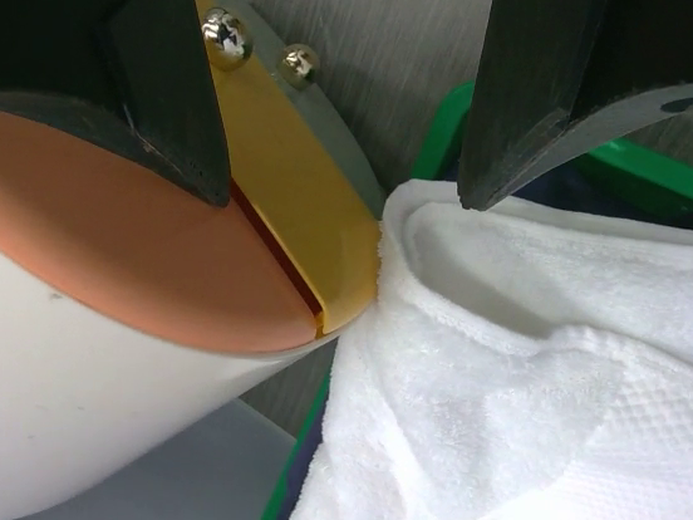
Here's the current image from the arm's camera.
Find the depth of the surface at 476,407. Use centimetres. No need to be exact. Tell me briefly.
18 cm, roughly.
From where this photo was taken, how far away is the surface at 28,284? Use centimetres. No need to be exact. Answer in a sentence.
That's 10 cm.
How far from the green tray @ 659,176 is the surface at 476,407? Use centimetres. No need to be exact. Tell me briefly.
~12 cm
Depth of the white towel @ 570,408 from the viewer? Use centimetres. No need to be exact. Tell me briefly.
Roughly 17 cm from the viewpoint.
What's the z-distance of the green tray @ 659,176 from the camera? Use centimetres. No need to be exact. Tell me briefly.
Depth: 20 cm.
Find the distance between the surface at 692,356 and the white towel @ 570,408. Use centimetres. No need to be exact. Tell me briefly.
About 4 cm, straight-line.
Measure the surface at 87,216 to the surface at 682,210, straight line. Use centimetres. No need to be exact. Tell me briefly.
Approximately 23 cm.
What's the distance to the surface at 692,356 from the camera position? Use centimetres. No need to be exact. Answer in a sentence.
The camera is 17 cm from the surface at 692,356.
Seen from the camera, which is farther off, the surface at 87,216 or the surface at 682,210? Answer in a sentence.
It would be the surface at 682,210.
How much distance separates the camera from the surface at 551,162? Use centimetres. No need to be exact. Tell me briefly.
11 cm or so.
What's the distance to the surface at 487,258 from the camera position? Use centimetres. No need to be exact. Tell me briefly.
19 cm.
